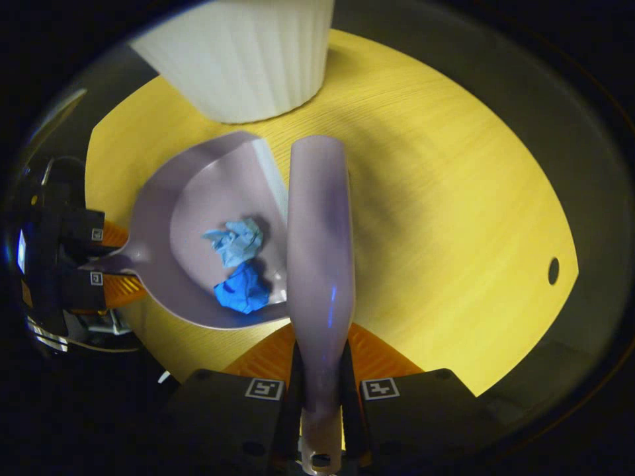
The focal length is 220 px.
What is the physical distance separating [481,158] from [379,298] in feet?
0.977

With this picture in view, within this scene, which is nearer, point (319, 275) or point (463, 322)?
point (319, 275)

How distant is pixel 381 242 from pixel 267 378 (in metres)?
0.200

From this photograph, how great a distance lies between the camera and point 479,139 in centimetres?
24.0

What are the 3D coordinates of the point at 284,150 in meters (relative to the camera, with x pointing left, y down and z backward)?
(0.039, -0.120, -0.233)

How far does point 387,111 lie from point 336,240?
10.46 inches

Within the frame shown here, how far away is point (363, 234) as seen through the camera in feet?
0.773

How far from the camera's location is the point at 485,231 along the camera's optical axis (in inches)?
9.12

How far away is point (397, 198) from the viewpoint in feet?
0.780

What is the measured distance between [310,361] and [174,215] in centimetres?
25.0

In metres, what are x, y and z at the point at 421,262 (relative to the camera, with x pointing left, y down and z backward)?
(-0.126, 0.032, -0.231)

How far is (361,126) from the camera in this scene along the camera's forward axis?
0.238 m

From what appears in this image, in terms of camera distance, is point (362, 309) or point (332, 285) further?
point (362, 309)

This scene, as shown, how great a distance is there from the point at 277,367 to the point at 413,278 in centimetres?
20.1

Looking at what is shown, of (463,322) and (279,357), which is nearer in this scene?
(279,357)

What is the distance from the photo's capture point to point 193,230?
9.00 inches

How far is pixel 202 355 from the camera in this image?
23.3 cm

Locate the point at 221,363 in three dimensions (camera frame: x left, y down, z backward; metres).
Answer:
(0.141, 0.206, -0.233)

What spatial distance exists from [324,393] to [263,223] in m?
0.193

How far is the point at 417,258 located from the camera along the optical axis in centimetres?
23.2

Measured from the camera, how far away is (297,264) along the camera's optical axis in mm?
100
